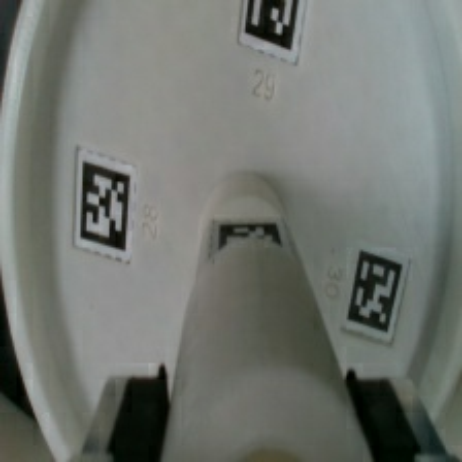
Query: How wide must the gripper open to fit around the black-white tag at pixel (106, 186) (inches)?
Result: 1.0 in
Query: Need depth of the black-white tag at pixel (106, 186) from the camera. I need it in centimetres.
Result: 14.4 cm
